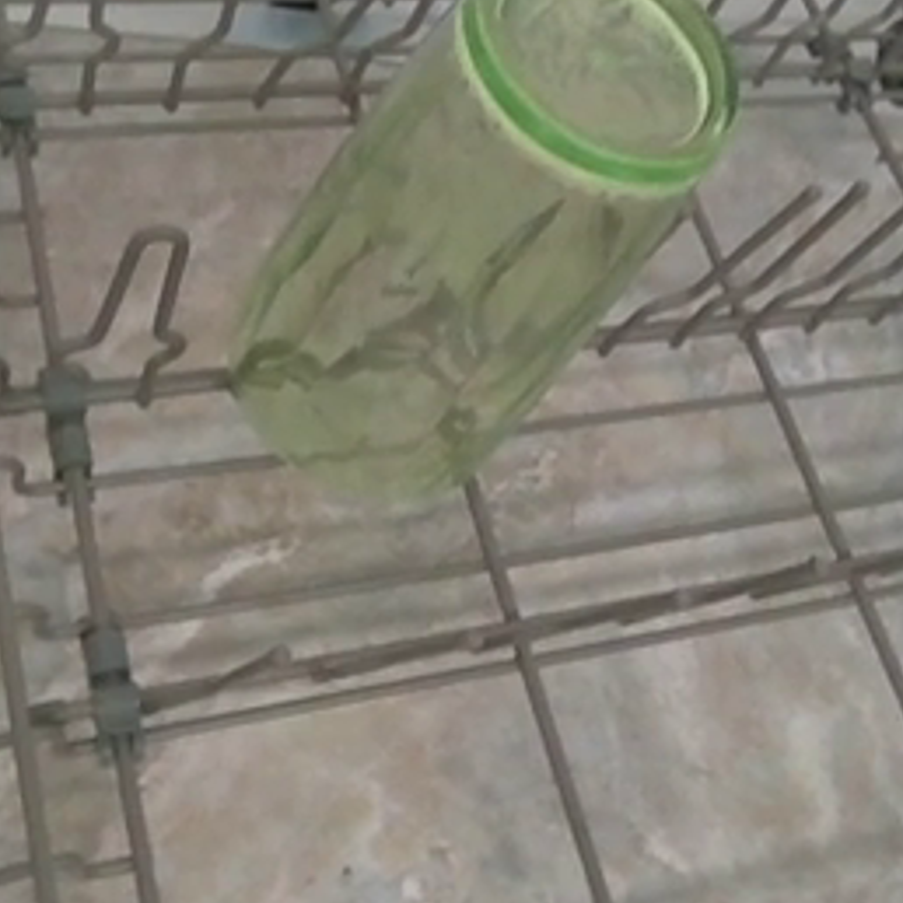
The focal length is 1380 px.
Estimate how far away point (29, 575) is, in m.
0.379
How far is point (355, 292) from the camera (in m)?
0.320
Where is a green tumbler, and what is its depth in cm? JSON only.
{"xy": [554, 120], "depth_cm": 26.2}
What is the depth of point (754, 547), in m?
0.441
